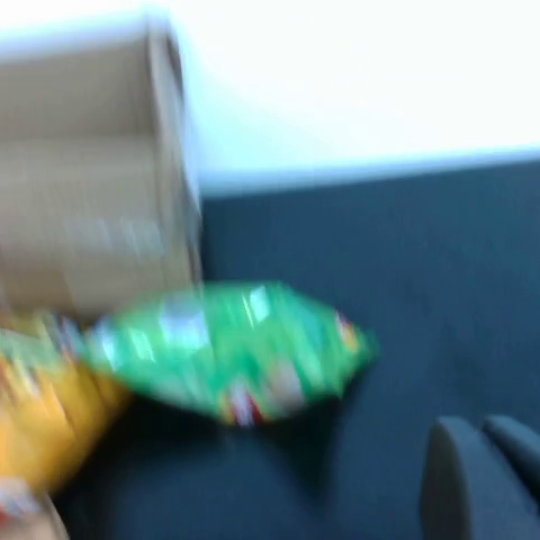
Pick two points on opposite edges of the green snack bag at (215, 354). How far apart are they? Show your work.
Physical size ≈ 21.5 cm
Endpoints: (82, 357), (374, 352)
Apparent size = sqrt((374 - 82)^2 + (357 - 352)^2) = 292 px
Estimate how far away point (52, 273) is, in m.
0.487
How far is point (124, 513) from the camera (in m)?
0.438
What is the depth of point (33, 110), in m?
0.623
